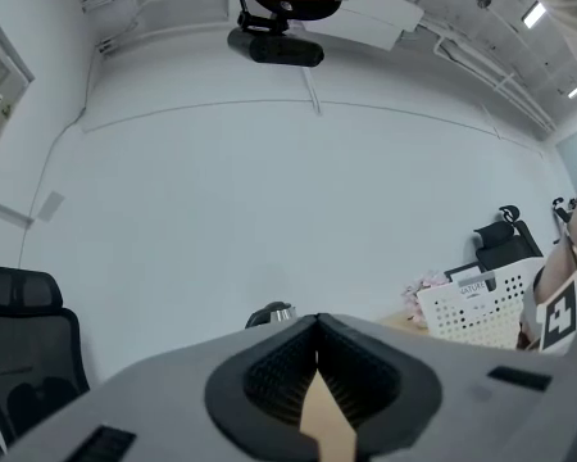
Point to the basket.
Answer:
(482,303)

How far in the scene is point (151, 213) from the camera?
0.880 meters

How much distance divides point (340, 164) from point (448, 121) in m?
1.451

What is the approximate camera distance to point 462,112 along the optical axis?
4.804ft

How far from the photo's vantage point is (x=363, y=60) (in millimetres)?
1415

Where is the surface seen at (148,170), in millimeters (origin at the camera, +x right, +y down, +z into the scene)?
(-780, -323, 931)

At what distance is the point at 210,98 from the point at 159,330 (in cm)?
135.7

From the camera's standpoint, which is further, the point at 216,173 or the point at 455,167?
the point at 455,167

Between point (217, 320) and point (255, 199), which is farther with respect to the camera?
point (255, 199)

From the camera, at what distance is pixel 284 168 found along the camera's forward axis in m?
1.009

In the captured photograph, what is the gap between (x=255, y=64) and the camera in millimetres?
1216

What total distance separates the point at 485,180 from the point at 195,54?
9.209 ft

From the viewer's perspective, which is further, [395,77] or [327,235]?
[395,77]

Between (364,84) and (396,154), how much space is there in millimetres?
751

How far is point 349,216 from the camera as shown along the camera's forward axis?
984 millimetres

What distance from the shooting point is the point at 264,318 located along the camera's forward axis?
59.5 centimetres

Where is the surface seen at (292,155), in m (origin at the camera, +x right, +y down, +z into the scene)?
(0.020, -0.420, 1.036)

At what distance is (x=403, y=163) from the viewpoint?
3.696 ft
